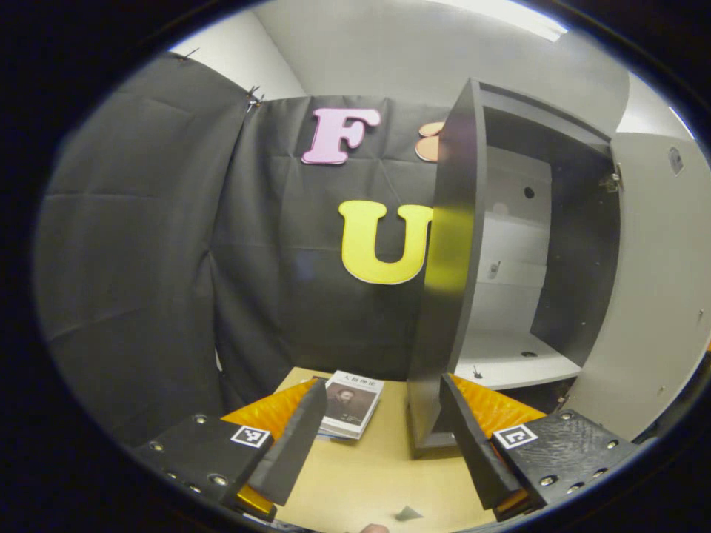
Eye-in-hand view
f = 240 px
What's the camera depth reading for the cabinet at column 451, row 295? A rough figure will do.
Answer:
Roughly 0.35 metres from the viewpoint.
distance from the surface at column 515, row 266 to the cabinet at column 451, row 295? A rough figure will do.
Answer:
Somewhere around 0.35 metres.
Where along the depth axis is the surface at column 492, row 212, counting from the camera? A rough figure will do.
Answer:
About 0.55 metres.
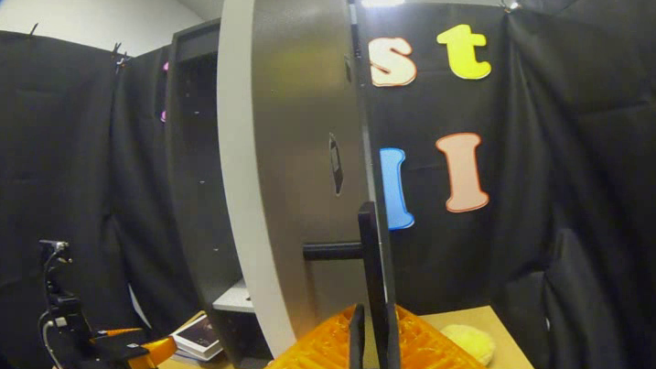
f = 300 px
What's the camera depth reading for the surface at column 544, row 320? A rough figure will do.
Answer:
Roughly 0.77 metres from the viewpoint.
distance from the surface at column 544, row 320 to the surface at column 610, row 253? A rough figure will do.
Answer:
Somewhere around 0.46 metres.
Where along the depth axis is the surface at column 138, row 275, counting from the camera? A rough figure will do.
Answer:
About 0.85 metres.
